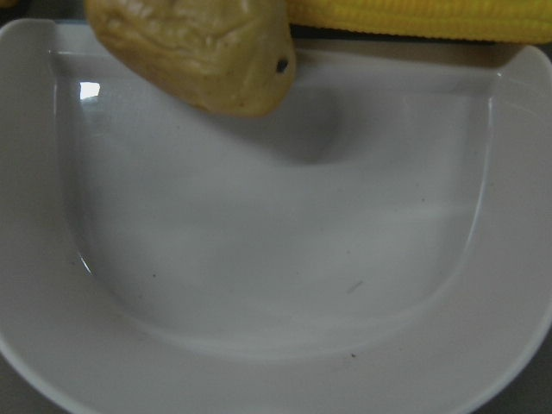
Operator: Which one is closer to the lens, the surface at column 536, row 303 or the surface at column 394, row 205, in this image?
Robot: Going with the surface at column 536, row 303.
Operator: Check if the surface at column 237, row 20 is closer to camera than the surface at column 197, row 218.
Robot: Yep.
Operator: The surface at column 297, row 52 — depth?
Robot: 19.3 centimeters, roughly.
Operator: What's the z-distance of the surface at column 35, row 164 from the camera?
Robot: About 17.6 centimeters.
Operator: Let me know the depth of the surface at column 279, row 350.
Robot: It's 17.9 centimeters away.
